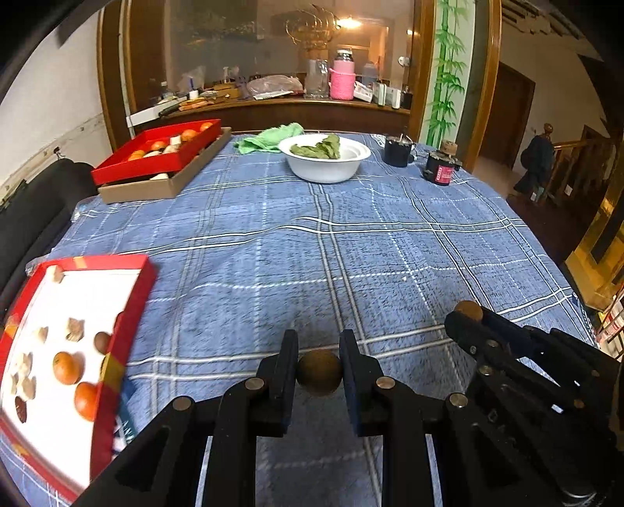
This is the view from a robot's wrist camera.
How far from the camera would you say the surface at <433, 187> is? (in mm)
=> approximately 384 millimetres
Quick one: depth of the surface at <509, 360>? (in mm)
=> approximately 77 millimetres
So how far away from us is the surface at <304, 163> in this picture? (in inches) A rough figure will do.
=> approximately 13 inches
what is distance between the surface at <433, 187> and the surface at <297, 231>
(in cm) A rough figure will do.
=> approximately 29 centimetres
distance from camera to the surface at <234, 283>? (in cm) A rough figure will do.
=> approximately 22 centimetres
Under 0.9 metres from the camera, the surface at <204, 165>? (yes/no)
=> yes
